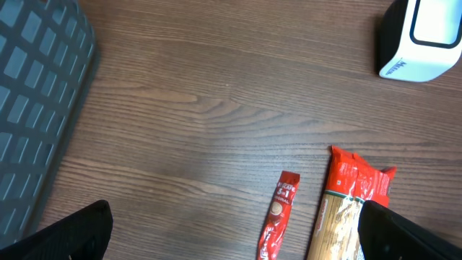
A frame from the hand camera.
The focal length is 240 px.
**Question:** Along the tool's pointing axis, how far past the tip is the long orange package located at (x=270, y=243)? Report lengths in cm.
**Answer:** 13.9 centimeters.

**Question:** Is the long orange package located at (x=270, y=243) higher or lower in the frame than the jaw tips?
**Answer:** The long orange package located at (x=270, y=243) is lower in the frame.

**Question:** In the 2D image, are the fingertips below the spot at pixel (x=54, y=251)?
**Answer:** No.

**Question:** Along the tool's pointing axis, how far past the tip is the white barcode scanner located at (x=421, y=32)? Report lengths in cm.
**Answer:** 27.7 centimeters.

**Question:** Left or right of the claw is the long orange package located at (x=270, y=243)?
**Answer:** Right, judging by the image.

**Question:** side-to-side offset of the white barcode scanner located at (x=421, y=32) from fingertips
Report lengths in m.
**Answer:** My estimate is 0.260 meters to the right.

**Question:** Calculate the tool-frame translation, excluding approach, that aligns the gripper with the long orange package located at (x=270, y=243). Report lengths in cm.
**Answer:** It's 5.0 centimeters to the right and 19.3 centimeters down.

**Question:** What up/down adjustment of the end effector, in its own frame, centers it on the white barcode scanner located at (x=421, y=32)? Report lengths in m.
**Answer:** Go 0.053 meters up.

